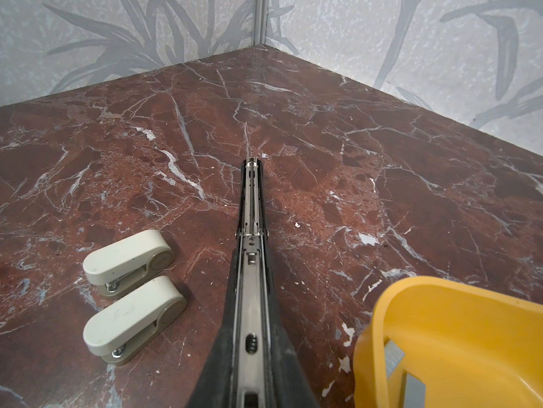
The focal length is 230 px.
Taking depth into account, the surface at column 273, row 235 and the surface at column 334, row 308 are 3 inches apart.
Straight-line distance, the surface at column 417, row 68 to the surface at column 148, row 279: 24 inches.
In this image, the depth of the surface at column 273, row 235 is roughly 10 inches.
The nearer to the camera, of the surface at column 334, row 308 and the surface at column 471, row 218, is the surface at column 334, row 308.
A string stretched from the surface at column 471, row 218 to the surface at column 344, row 217 would measure 6 inches.
